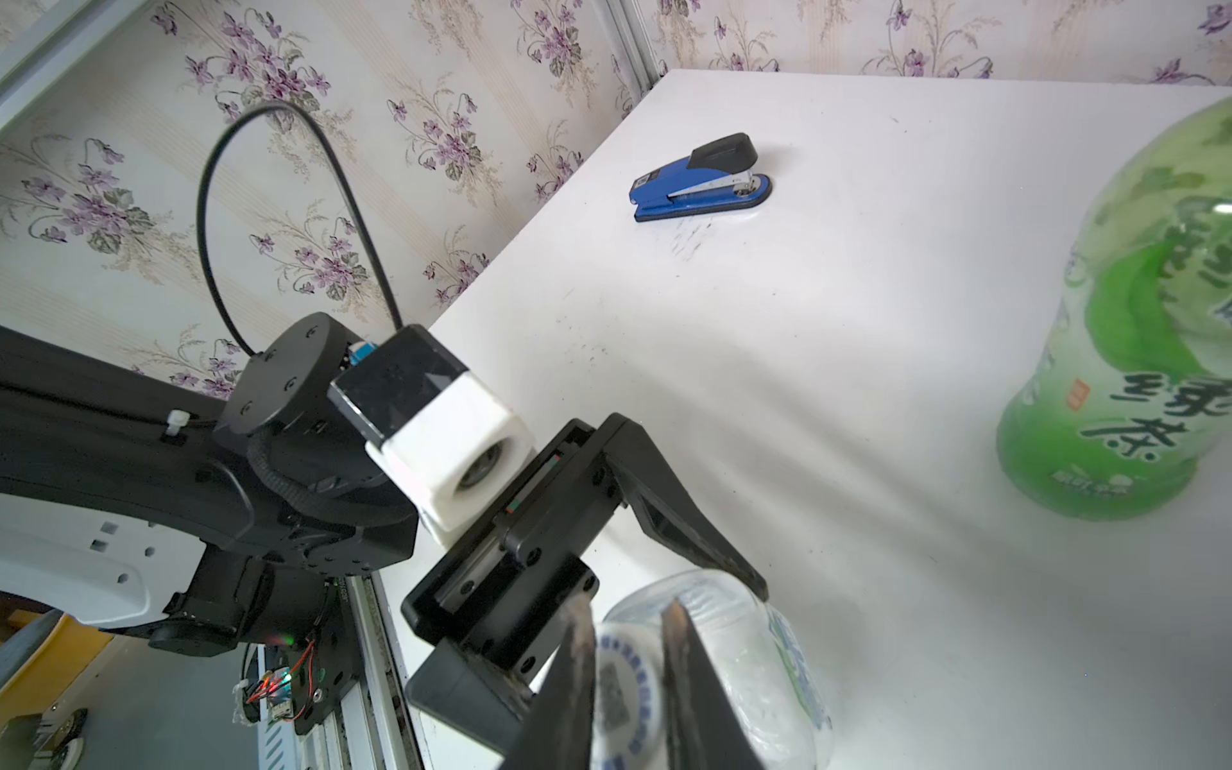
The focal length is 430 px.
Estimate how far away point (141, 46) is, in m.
0.42
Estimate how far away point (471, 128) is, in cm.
62.5
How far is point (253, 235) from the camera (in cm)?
53.3
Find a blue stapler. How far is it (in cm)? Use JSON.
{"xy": [703, 183], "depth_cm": 44.6}
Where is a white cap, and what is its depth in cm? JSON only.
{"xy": [626, 744], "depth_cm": 8.4}
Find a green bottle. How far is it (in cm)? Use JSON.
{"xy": [1118, 412], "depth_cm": 16.1}
